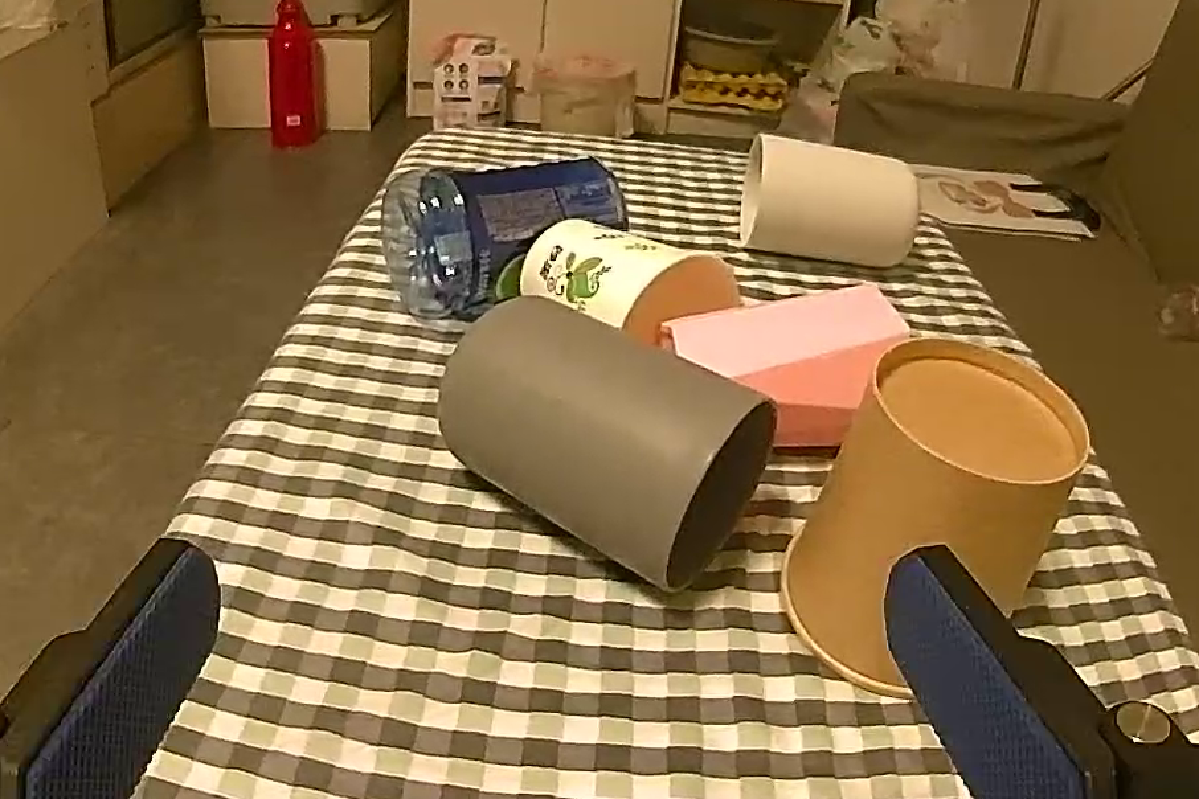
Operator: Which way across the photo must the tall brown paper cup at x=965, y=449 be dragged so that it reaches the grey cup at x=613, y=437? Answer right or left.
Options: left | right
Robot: left
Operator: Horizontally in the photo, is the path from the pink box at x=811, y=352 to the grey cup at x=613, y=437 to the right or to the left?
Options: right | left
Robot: left
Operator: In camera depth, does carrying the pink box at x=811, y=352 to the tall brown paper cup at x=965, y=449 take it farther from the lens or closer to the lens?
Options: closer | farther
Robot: closer
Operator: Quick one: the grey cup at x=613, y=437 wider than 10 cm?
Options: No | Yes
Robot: No
